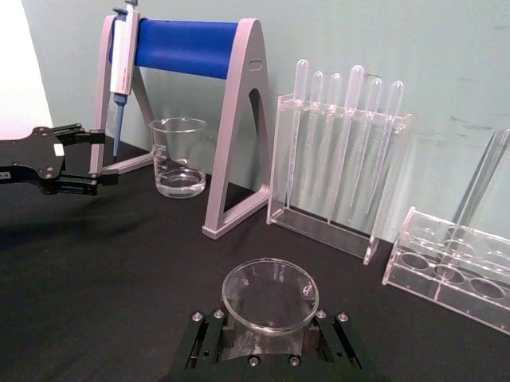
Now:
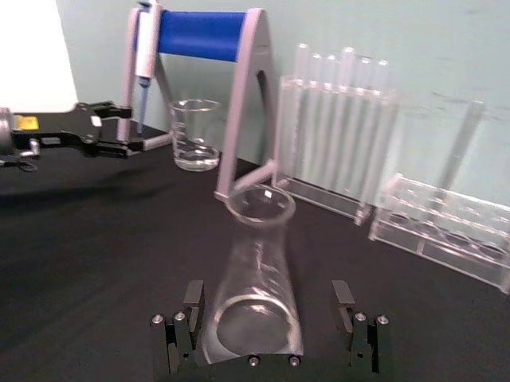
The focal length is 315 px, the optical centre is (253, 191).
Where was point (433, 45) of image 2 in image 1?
[454, 65]
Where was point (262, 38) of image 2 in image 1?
[255, 53]
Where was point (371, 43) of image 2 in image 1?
[381, 60]
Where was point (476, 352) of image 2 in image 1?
out of view
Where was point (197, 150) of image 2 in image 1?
[181, 173]
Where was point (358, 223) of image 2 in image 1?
[365, 261]
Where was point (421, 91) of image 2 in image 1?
[438, 115]
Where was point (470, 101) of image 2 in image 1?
[496, 128]
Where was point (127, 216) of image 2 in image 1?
[98, 261]
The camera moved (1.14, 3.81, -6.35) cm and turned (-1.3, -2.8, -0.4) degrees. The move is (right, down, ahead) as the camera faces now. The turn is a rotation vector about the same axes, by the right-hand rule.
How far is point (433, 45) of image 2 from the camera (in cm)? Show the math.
In image 1: (454, 65)
Lens distortion: small
Without the rotation = (454, 65) rotated by (1.3, 2.8, 0.4) degrees = (479, 54)
Shift in x = 479 - 433 = 46 px
Pixels from centre = 479 - 253 = 226 px
Depth = (focal length × move right - pixels from centre × move ahead) / shift = (315 × 1.14 - 226 × (-6.35)) / 46 = (359.1 - (-1435.1)) / 46 = 1794.2 / 46 = 39.0 cm
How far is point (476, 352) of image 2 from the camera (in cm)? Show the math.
In image 1: out of view, so can't triangulate
Depth by eye ≈ 28.4 cm
